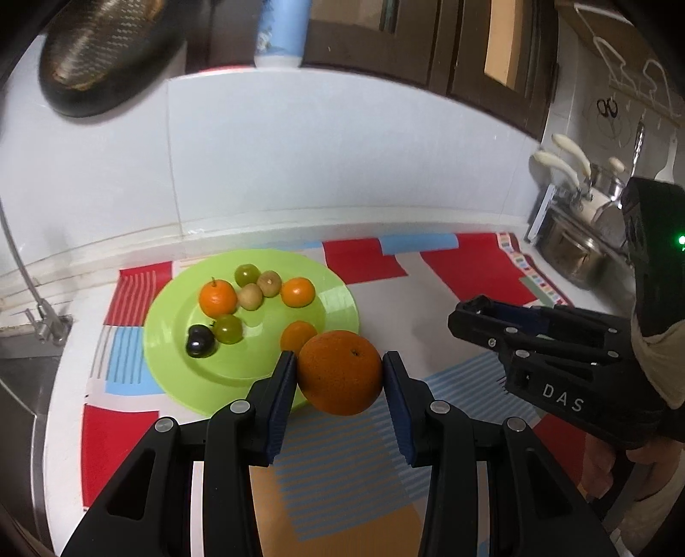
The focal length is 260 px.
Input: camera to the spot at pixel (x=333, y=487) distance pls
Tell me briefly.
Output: Close to 15.2 centimetres.
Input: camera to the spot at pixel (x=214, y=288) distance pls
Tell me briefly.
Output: Depth: 23.9 centimetres.
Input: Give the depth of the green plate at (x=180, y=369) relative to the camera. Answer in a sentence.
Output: The camera is 19.3 centimetres from the green plate at (x=180, y=369).
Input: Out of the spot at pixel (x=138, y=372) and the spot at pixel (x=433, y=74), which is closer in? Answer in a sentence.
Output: The nearer one is the spot at pixel (x=138, y=372).
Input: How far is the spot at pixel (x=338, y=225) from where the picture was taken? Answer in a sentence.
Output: The spot at pixel (x=338, y=225) sits about 35.9 centimetres away.
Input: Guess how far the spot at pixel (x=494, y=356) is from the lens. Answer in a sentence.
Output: It's about 26.1 centimetres away.
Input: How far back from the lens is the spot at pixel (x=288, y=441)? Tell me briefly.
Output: Looks like 17.7 centimetres.
